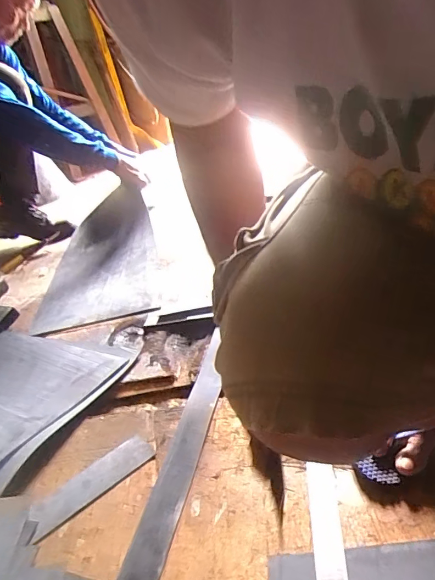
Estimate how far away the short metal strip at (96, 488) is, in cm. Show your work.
Edge pixels: (32, 533), (152, 444)
Physical size ~ 20.4 cm
Apparent size = sqrt((152 - 32)**2 + (533 - 444)**2) = 149 px
Focal length ~ 420 px
Distance = focal length * physical size / apparent size = 420 * 20.4 / 149 = 57.5 cm
